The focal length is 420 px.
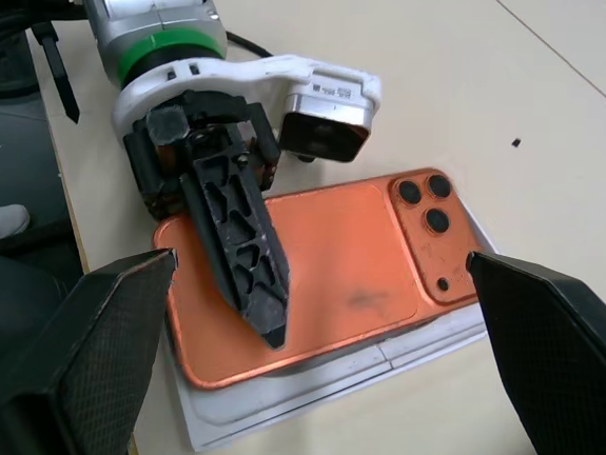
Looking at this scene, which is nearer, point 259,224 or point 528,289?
point 528,289

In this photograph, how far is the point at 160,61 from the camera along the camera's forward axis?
0.560 feet

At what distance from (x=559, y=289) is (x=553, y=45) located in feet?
1.234

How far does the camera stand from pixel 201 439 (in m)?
0.177

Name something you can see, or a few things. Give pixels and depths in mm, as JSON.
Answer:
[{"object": "box", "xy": [310, 383], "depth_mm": 189}, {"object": "phone", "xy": [320, 283], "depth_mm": 179}]

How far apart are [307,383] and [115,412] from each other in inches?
5.25

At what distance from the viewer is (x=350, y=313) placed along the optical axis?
178 millimetres

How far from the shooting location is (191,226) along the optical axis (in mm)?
173

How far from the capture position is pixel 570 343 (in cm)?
6.5

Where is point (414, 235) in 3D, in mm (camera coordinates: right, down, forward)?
(53, 4, 199)

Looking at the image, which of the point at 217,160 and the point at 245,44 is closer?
the point at 217,160

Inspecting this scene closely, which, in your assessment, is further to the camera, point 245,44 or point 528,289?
point 245,44

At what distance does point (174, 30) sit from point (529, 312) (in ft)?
0.562

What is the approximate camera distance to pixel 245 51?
30.3 centimetres

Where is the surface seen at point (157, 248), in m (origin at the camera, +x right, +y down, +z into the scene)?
(-0.062, 0.009, 0.175)

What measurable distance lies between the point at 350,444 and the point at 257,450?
0.133ft

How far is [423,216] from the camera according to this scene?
205 mm

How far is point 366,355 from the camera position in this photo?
19.6 centimetres
